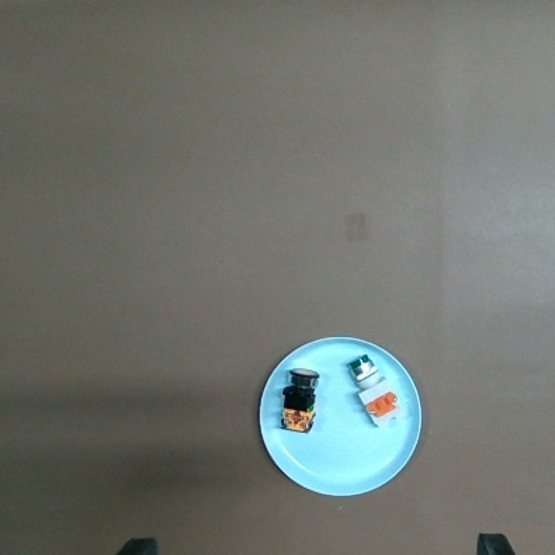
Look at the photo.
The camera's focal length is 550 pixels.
The true width of the light blue plate is 7.3 in.
